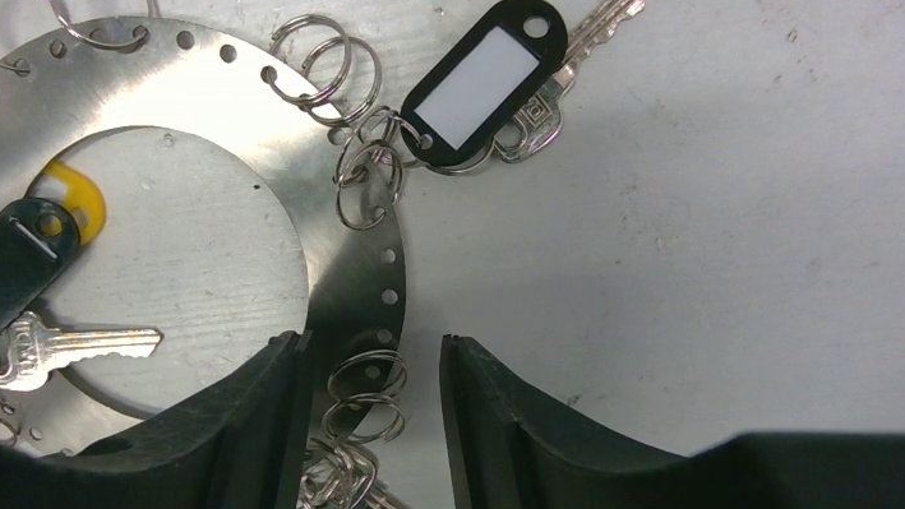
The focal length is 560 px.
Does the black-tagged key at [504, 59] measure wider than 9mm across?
Yes.
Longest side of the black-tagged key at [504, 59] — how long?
Roughly 48mm.
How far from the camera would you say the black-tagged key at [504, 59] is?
Roughly 135mm.
